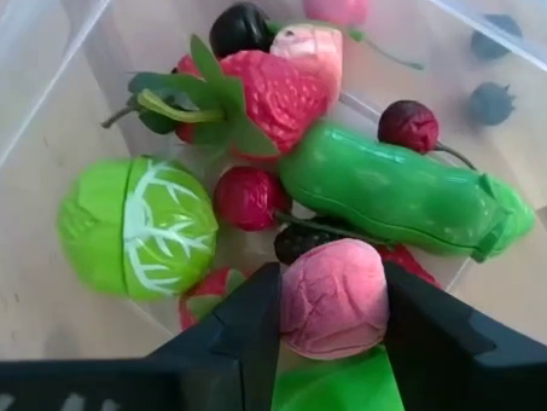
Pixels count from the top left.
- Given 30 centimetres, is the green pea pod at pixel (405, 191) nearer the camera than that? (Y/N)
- Y.
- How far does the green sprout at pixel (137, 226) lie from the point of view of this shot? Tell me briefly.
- Estimated at 11.8 centimetres.
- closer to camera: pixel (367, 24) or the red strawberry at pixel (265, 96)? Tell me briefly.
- Going with the red strawberry at pixel (265, 96).
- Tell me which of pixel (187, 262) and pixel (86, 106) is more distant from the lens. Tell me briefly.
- That's pixel (86, 106).
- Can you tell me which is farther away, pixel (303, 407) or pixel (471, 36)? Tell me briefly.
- Pixel (471, 36), it's more distant.
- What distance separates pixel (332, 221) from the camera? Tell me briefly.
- Its depth is about 12.1 centimetres.
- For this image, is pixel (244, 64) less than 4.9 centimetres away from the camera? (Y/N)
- N.
